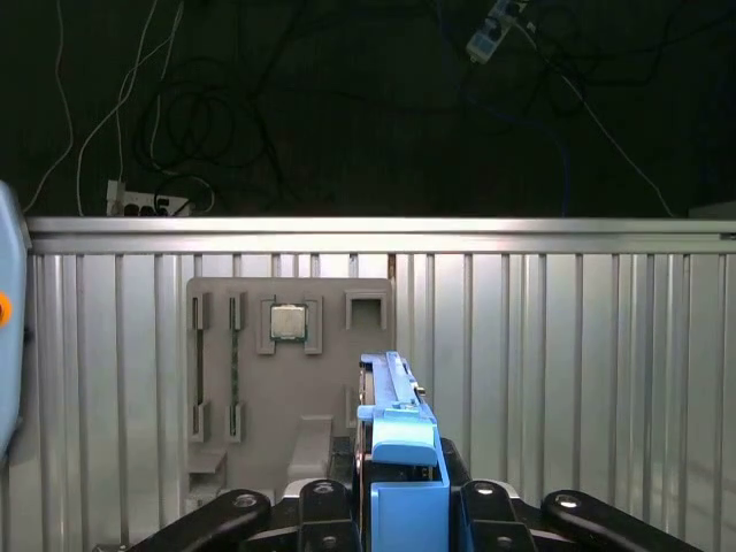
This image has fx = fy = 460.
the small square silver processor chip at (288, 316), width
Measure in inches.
~1.4 in.
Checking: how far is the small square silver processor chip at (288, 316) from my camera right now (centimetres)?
~45.0 cm.
